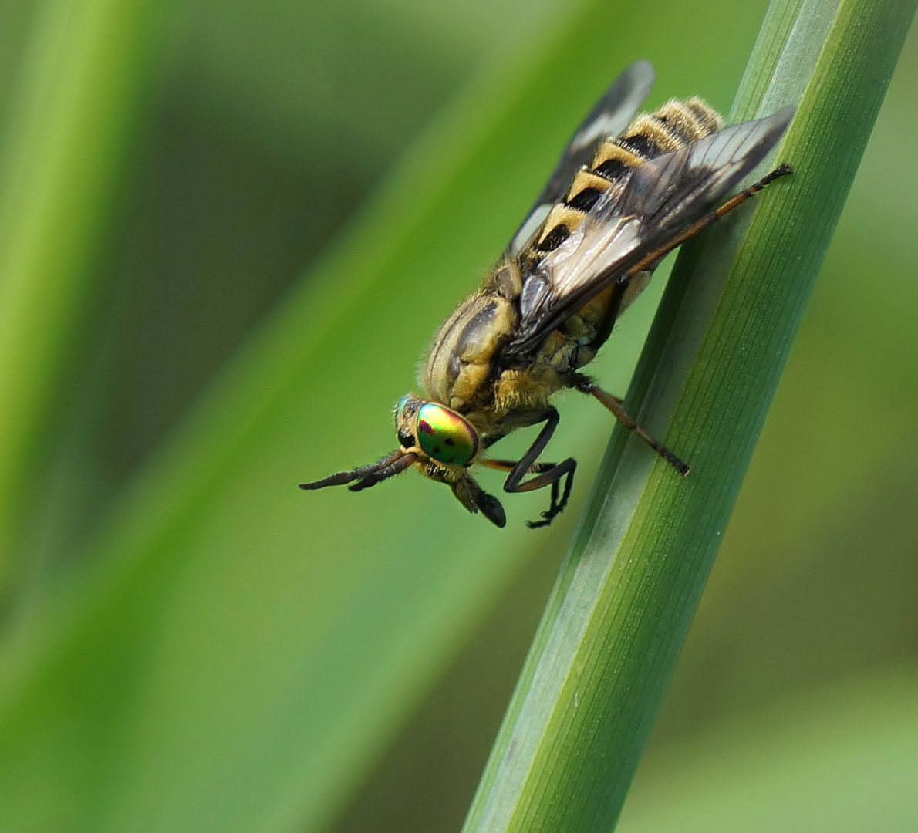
Prompt: Need to know how long the deer fly is before moving on.
Response: 1.1 cm

